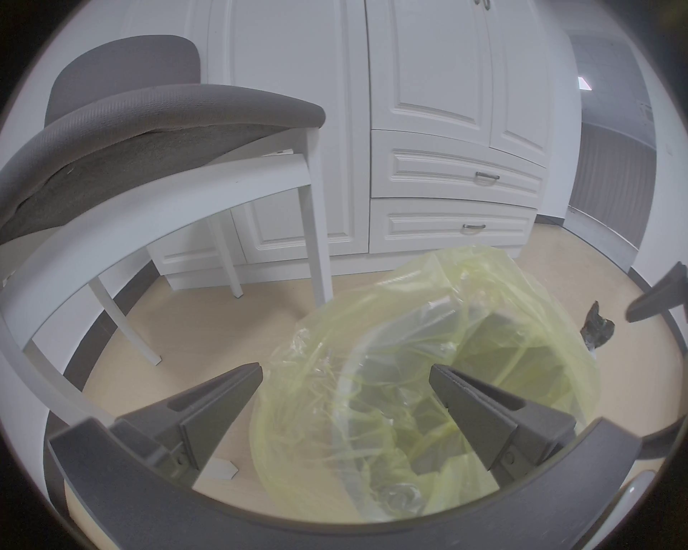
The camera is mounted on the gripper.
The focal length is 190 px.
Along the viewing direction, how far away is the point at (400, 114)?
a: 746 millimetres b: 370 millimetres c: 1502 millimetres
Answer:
b: 370 millimetres
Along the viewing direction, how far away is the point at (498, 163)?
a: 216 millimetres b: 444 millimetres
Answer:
b: 444 millimetres
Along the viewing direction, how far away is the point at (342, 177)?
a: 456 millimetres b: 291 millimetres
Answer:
a: 456 millimetres
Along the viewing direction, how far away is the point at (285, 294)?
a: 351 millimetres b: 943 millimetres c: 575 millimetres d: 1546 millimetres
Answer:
c: 575 millimetres
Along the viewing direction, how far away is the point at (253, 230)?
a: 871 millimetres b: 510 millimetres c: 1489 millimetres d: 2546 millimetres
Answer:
b: 510 millimetres
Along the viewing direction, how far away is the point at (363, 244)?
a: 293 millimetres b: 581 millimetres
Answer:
b: 581 millimetres
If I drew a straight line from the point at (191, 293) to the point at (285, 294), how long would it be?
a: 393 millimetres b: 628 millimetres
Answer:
a: 393 millimetres
